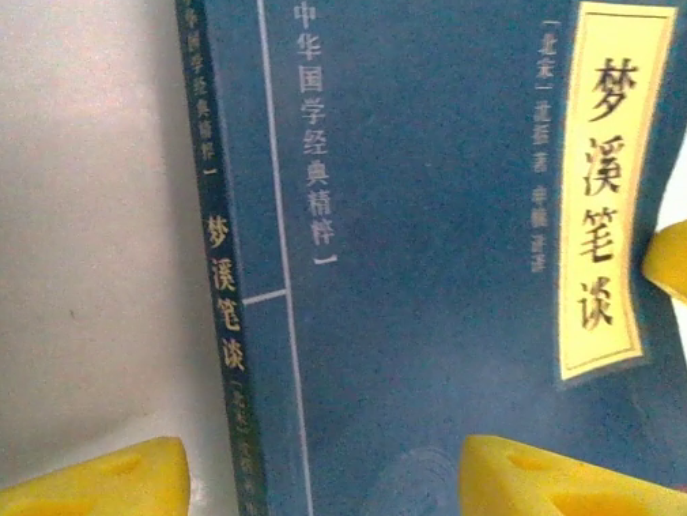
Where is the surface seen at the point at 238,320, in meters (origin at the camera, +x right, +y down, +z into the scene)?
(-0.017, 0.010, 0.087)

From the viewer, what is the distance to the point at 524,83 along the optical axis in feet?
0.38

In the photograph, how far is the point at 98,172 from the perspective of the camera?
0.09 m

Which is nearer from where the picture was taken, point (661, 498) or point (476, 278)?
point (661, 498)

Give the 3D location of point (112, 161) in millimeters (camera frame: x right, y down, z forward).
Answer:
(-42, -17, 94)

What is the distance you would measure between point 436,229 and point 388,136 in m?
0.02

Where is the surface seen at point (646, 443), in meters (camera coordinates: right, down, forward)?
(0.091, 0.056, 0.164)

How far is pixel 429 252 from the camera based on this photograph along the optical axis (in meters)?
0.11

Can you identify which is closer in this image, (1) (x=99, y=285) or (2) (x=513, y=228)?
(1) (x=99, y=285)

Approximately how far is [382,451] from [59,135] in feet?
0.28

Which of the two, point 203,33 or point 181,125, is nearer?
point 203,33

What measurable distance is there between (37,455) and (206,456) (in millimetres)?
32

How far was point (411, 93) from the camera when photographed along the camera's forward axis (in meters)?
0.10

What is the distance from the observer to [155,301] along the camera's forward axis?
101mm

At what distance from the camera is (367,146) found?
0.10 m

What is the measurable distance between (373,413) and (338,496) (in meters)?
0.02

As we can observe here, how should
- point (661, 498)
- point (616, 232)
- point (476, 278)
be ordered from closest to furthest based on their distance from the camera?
point (661, 498)
point (476, 278)
point (616, 232)

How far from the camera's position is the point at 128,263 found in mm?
98

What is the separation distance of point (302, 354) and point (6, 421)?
0.06 m

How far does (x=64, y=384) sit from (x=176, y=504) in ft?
0.10

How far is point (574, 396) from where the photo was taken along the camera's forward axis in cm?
14.2

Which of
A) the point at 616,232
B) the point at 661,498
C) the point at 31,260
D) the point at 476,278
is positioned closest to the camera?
the point at 661,498

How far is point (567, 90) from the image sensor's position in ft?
0.41
